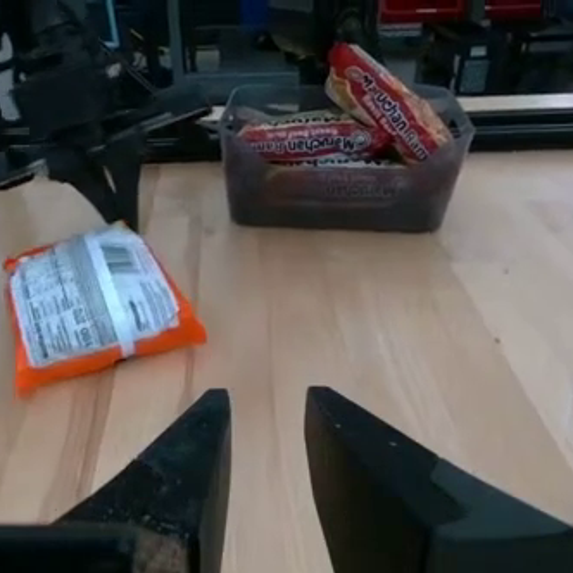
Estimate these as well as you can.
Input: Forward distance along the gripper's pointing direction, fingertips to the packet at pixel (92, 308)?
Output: 9 in.
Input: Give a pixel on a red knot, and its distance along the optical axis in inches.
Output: This photo doesn't show any red knot.
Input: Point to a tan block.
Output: I can't spot any tan block.
